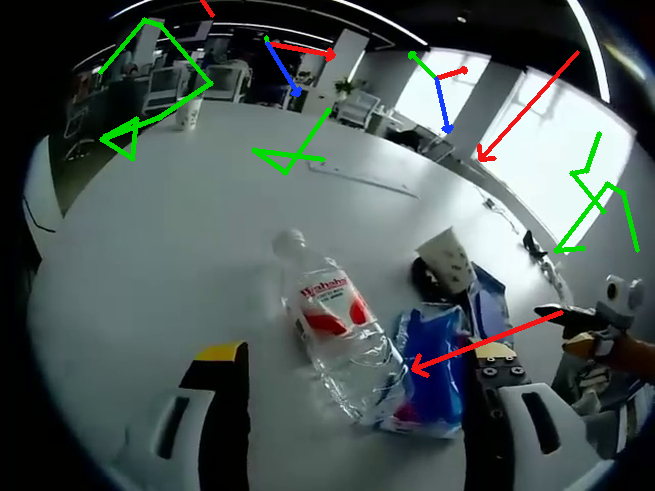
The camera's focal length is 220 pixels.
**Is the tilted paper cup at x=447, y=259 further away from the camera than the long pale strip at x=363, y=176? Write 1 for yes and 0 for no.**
0

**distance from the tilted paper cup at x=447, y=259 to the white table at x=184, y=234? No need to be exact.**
32 cm.

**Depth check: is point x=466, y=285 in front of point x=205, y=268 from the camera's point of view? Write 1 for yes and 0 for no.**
0

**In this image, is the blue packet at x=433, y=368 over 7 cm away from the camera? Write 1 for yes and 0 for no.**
1

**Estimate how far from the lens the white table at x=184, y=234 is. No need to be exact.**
19 cm.

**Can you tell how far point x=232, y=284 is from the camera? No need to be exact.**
18 cm.

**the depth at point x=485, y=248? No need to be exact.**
51 cm.

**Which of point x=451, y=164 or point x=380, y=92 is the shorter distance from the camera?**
Point x=451, y=164.

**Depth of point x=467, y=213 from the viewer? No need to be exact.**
66 cm.

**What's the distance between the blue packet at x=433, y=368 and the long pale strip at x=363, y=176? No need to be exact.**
42 cm.

